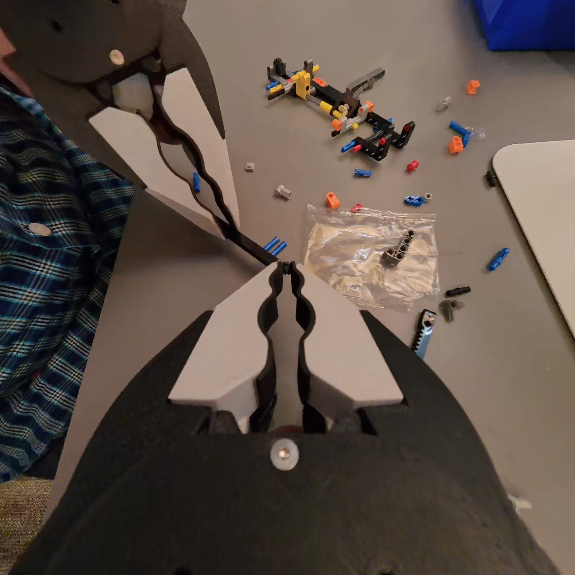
Tell me the distance from the camera to the spot at (x=371, y=163). Measure in cm.

The spot at (x=371, y=163) appears at a camera distance of 24.4 cm.

State how much farther from the camera the spot at (x=439, y=172) is than the spot at (x=66, y=299). Measure in cm.

With the spot at (x=66, y=299) set to zero depth, the spot at (x=439, y=172) sits at 3.9 cm.

Tell me the distance from the camera to the spot at (x=375, y=131). Measure in cm.

Along the camera's viewing axis, the spot at (x=375, y=131) is 25.6 cm out.

So how far is the spot at (x=240, y=203) from the spot at (x=439, y=172)? Measure in cm.

The vector from the spot at (x=240, y=203) to the spot at (x=439, y=172) has a length of 19.6 cm.

how far between the spot at (x=113, y=284) and the spot at (x=113, y=290)
Measure in cm.

From the spot at (x=113, y=284) to the spot at (x=113, y=290) it is 0.7 cm.

The spot at (x=240, y=203) — depth? Measure in cm.

Measured from the camera, the spot at (x=240, y=203) is 23.6 cm away.

Along the viewing direction, how far away is the spot at (x=113, y=284)? Measure in cm.

Relative to the camera, the spot at (x=113, y=284) sits at a depth of 21.0 cm.

